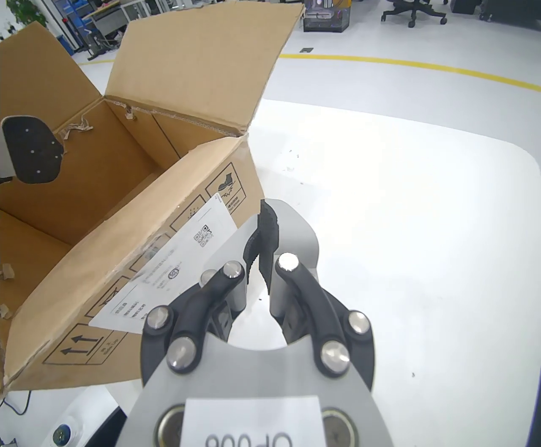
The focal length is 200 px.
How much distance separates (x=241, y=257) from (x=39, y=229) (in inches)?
16.01

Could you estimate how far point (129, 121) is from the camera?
0.316 m

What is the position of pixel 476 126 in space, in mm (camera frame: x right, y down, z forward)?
(1268, -542, 1081)

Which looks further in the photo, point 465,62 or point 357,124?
point 465,62

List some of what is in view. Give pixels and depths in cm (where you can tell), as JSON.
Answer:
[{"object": "box", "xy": [58, 279]}, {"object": "white shipping label", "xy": [168, 272]}, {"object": "boot pictogram", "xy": [226, 185], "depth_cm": 17.9}]

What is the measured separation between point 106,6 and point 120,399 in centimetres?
560.4

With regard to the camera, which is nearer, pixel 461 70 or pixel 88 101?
pixel 88 101

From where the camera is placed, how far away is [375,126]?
368mm

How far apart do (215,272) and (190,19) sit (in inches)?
10.84

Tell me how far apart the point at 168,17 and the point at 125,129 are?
20.1cm

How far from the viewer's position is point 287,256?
0.284ft

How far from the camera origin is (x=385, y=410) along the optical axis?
175 mm

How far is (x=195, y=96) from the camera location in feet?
0.656

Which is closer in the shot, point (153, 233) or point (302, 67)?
point (153, 233)

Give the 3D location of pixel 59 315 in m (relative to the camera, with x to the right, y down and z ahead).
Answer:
(-0.133, 0.064, 0.124)

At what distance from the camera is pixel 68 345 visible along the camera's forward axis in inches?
4.97

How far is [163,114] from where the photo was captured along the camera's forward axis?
0.232 meters

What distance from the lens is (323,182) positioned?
1.072 ft
